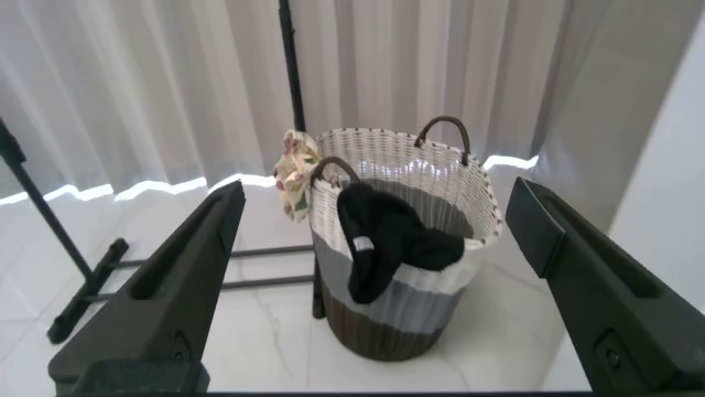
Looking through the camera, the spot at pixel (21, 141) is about 149.9cm away.
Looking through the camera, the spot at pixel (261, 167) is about 160.4cm away.
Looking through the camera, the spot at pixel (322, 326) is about 96.7cm away.
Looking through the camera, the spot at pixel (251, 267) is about 116.0cm away.
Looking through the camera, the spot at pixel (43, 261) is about 120.6cm away.
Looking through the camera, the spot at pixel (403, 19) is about 130.7cm away.
